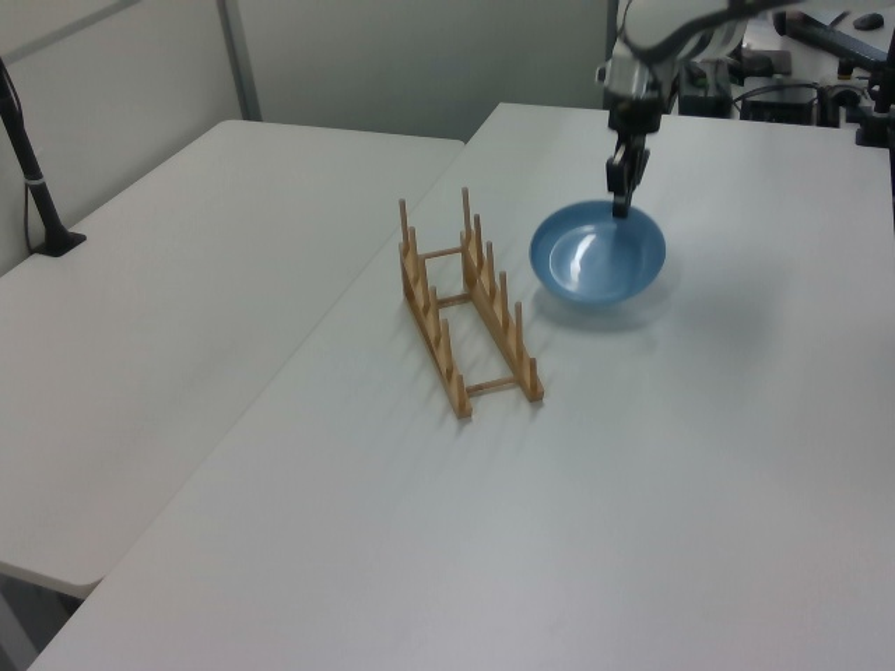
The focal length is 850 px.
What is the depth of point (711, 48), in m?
1.10
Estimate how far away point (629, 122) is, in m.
1.22
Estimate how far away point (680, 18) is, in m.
1.03
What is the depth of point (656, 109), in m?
1.22
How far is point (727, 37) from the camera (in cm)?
110.2
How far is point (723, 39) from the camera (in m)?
1.10
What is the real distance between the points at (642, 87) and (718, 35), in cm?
13.1
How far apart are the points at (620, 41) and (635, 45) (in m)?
0.13
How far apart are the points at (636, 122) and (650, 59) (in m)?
0.15
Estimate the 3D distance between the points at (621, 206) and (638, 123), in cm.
12.8
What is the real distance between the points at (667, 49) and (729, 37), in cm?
11.1
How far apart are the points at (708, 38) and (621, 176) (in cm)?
22.8
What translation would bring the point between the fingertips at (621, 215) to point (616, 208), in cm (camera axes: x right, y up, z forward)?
-1.2, 0.8, -1.7
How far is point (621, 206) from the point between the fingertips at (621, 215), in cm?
2.6
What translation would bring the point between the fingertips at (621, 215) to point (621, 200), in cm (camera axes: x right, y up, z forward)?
-0.5, 2.0, -2.6
